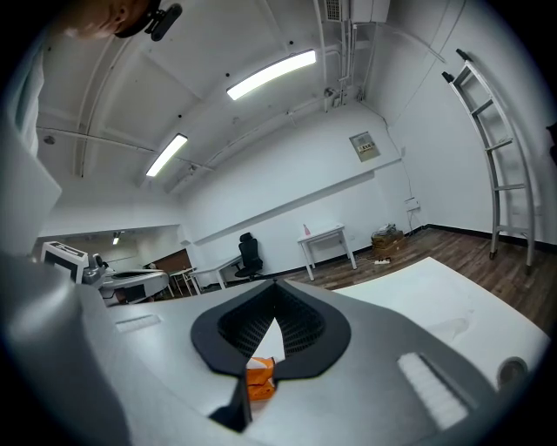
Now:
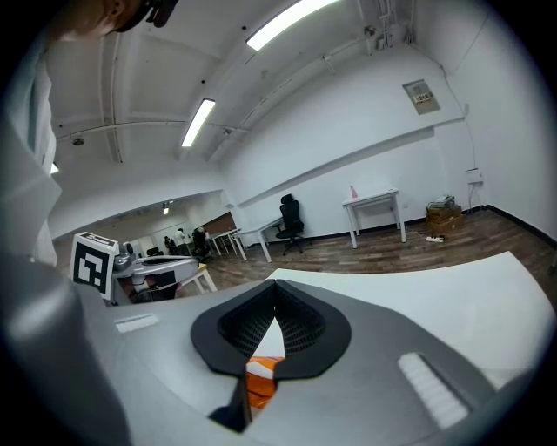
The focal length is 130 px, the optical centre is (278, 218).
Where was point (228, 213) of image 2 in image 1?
[183, 251]
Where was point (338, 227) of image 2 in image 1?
[295, 263]
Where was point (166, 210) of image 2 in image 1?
[116, 240]
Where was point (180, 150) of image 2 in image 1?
[143, 178]
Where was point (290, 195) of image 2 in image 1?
[249, 233]
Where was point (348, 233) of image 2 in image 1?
[305, 267]
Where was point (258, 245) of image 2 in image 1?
[216, 285]
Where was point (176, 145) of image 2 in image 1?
[139, 172]
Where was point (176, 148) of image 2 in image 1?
[138, 175]
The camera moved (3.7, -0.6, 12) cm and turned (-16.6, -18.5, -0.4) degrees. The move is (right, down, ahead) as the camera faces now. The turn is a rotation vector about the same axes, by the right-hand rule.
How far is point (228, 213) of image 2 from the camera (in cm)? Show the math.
Same point in image 1: (183, 251)
Lens distortion: too large to triangulate
Depth by eye ~ 412.8 cm
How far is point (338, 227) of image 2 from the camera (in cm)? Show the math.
Same point in image 1: (295, 263)
Lens distortion: small
Without the rotation = (295, 263) rotated by (16.6, 18.5, 0.4) degrees = (339, 226)
Shift in x = 339 - 338 = 1 px, too small to triangulate
Depth by eye ~ 226.4 cm
